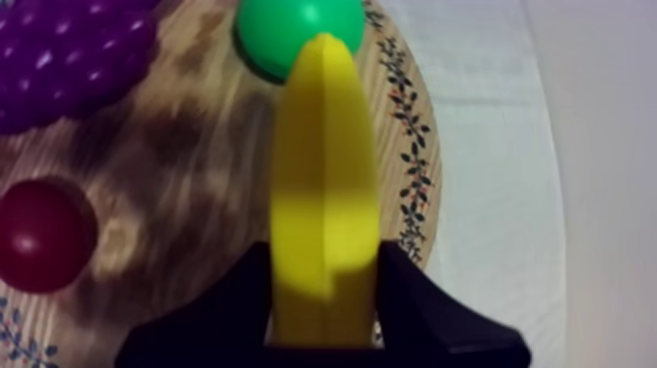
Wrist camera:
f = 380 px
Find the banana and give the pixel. (323, 147)
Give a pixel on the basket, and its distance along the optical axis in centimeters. not in frame
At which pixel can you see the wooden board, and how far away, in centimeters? (176, 206), 17.3 centimetres
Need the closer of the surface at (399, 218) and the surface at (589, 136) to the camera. surface at (399, 218)
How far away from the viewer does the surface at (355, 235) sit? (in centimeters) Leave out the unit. 11.7
